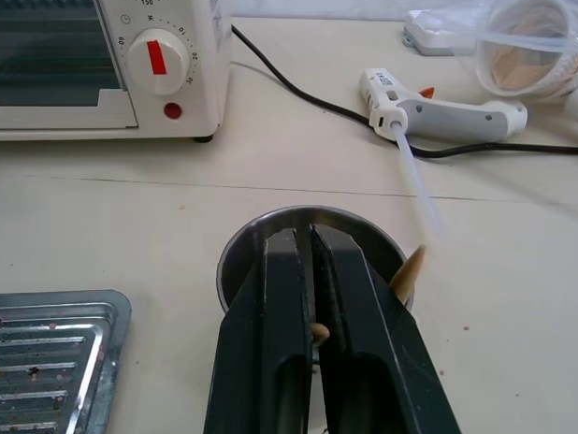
Estimate the distance between the camera and the steel cup near (245, 251). Give it in centimeters. Tell me briefly.
About 14.5 cm from the camera.
Does the spot at (215, 30) fall at a range of less than 60 cm from the camera?
Yes.
I need the actual distance from the spot at (85, 296) to the spot at (359, 111), not the on-screen one. Give it in centimeters. Tell me briefly.
Around 27.9 cm.
